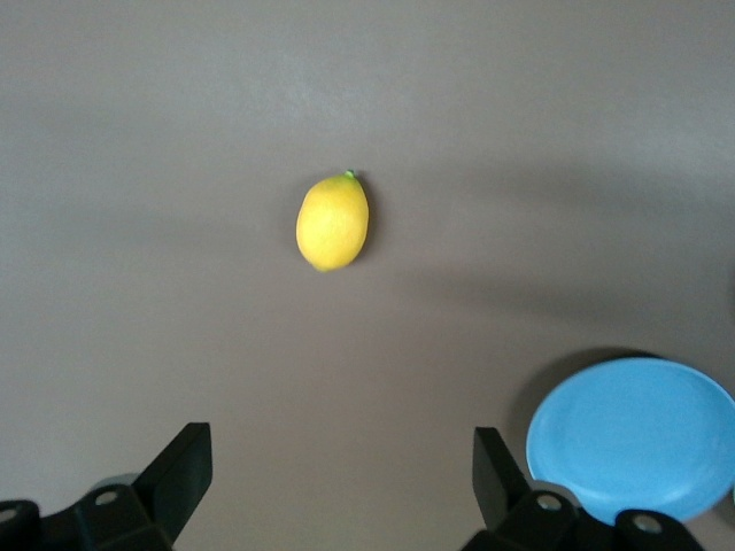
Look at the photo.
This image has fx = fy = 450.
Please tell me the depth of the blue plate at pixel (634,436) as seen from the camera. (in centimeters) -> approximately 44cm
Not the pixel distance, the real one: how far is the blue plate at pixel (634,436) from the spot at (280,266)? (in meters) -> approximately 0.40m
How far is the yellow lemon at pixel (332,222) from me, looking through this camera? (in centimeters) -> approximately 38cm
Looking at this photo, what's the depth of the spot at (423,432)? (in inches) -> approximately 19in
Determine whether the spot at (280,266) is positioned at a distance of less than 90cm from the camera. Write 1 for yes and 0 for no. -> 1
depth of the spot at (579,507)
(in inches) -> approximately 4in
